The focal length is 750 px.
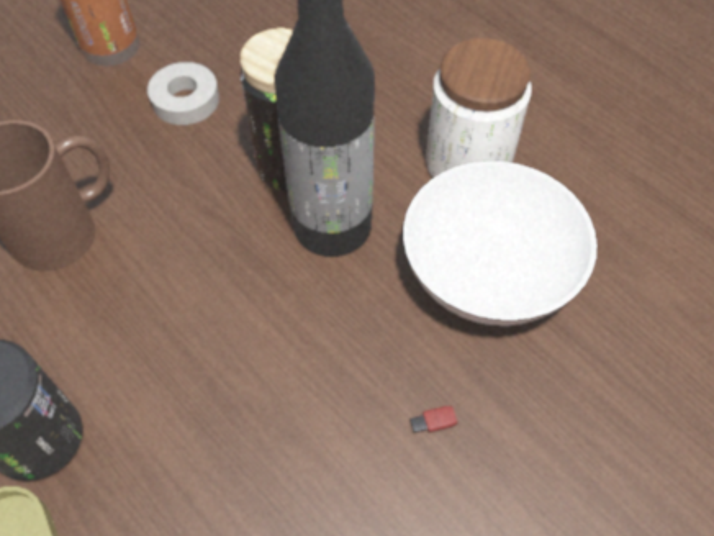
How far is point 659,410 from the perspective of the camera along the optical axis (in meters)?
0.622

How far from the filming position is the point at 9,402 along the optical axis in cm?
51.2

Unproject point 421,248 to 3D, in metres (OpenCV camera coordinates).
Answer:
(0.059, -0.018, 0.683)

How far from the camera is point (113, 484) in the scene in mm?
591

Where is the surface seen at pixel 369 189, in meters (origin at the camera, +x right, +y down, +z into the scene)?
(0.011, -0.068, 0.658)

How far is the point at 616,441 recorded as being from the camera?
0.608m

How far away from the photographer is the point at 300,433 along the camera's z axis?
61.3 cm

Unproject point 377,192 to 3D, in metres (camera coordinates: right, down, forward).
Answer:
(0.020, -0.074, 0.749)

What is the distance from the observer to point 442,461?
599 mm

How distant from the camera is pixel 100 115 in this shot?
2.645ft

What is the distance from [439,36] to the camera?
2.854ft

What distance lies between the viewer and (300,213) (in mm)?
668

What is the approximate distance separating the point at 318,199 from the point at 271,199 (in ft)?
0.400

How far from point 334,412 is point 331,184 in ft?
0.617
